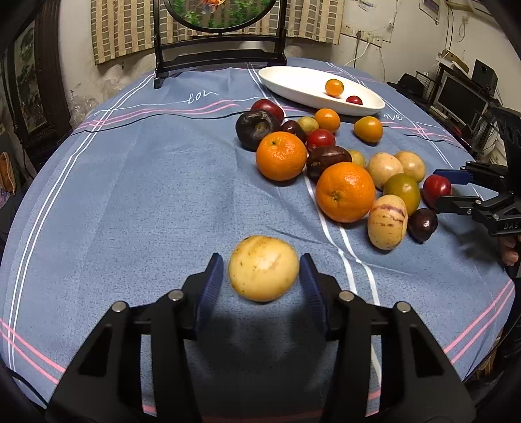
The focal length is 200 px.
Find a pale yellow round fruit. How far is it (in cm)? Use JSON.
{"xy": [263, 268], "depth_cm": 9.2}
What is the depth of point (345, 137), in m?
0.243
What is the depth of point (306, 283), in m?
0.099
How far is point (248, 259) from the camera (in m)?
0.096
